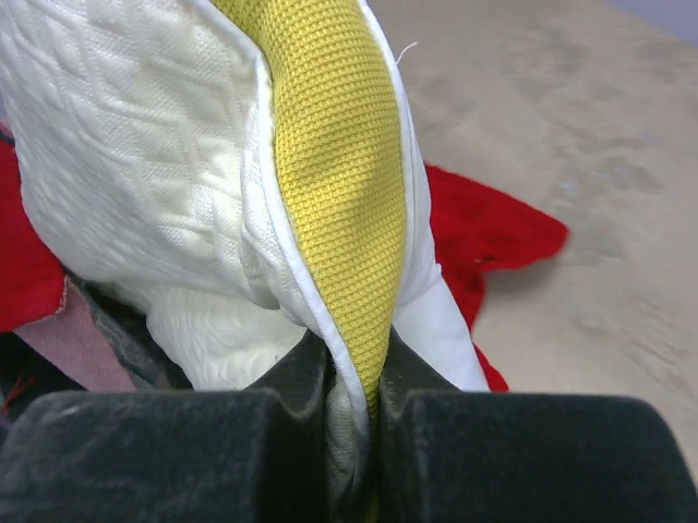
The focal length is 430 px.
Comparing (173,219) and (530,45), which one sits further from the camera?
(530,45)

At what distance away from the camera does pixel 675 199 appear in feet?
1.40

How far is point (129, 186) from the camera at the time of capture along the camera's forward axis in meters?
0.13

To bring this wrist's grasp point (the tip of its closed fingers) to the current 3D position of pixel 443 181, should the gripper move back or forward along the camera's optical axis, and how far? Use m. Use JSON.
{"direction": "forward", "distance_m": 0.268}

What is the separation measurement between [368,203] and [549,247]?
357 millimetres

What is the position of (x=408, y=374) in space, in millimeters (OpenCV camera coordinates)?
(10, 21, 85)

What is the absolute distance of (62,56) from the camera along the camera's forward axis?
0.378 ft

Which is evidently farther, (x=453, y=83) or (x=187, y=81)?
(x=453, y=83)

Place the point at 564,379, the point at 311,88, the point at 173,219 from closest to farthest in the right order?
1. the point at 311,88
2. the point at 173,219
3. the point at 564,379

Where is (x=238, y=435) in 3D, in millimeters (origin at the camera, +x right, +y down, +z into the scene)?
(-9, 13, 32)

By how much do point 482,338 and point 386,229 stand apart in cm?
33.4

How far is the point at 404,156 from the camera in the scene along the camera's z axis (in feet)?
0.34

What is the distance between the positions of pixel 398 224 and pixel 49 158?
0.437ft

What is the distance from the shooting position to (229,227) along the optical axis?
0.377 feet

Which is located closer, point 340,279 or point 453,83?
point 340,279

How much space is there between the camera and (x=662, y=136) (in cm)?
45.3

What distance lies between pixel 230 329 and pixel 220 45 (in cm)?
9.3

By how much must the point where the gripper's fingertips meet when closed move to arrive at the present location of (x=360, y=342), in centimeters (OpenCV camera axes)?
(0.2, 0.0, -5.7)

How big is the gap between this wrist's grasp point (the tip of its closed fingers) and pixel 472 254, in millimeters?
277

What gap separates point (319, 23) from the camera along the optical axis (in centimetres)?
8.6

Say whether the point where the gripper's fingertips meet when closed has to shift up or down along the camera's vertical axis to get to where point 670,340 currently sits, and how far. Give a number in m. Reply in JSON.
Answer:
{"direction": "down", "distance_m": 0.050}

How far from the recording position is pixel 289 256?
90 millimetres

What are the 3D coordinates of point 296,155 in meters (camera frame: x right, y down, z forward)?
(-0.013, -0.024, 0.090)

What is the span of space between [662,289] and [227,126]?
43.5cm

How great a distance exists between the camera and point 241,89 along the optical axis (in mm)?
102

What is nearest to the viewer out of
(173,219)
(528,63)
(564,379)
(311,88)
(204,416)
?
(204,416)

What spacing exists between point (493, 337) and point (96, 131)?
14.32 inches
